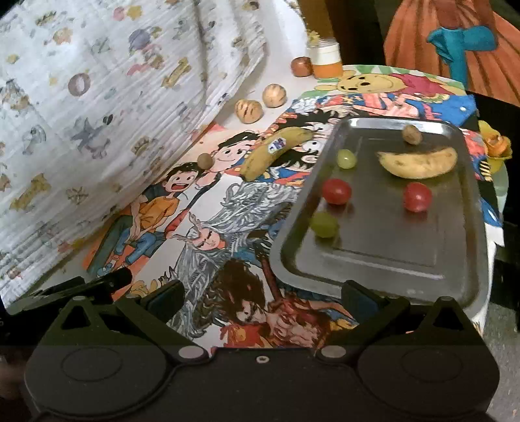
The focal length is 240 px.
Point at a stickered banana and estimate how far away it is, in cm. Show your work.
Position in the image: (284, 140)
Edges: (266, 138), (279, 156)
Apparent size = √((279 − 266)² + (156 − 138)²) = 22 px
True size ≈ 3.2 cm
Depth = focal length × true size / apparent size = 240 × 3.2 / 22 = 34.9 cm
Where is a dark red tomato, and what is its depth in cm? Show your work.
Position in the image: (336, 191)
Edges: (336, 178), (336, 204)
Apparent size = 204 − 178 = 26 px
True size ≈ 2.8 cm
Depth = focal length × true size / apparent size = 240 × 2.8 / 26 = 25.8 cm
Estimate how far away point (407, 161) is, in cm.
23.0
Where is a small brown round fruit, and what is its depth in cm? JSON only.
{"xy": [412, 135], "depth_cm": 26.7}
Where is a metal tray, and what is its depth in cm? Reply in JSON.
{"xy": [421, 257], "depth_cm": 18.5}
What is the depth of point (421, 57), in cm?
52.5
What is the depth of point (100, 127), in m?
0.279
